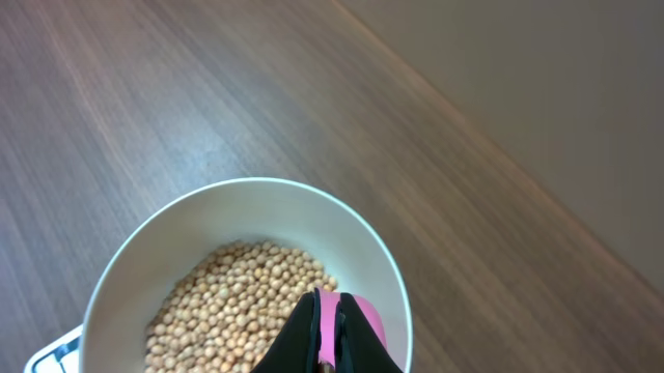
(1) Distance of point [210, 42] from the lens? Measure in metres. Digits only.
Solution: 0.424
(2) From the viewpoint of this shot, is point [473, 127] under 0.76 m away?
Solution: Yes.
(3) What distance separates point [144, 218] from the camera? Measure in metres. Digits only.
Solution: 0.297
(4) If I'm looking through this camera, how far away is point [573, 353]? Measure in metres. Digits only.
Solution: 0.299
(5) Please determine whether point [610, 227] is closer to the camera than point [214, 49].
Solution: Yes.
